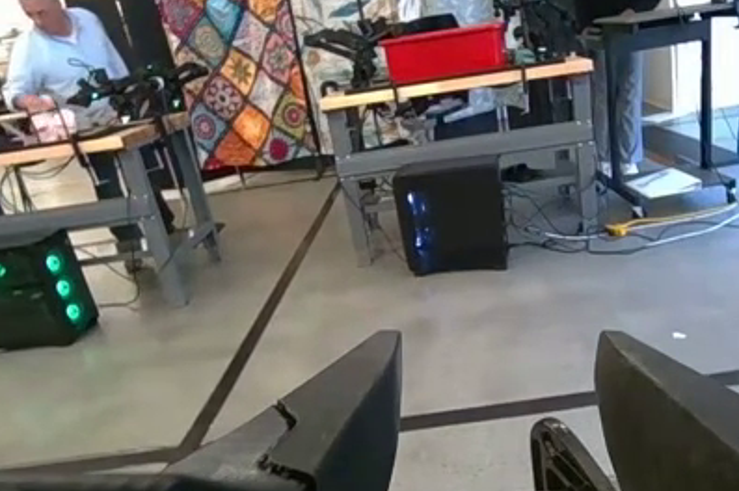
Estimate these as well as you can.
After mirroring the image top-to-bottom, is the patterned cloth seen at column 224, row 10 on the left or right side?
left
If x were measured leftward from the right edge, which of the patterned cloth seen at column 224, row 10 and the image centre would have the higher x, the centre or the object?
the object
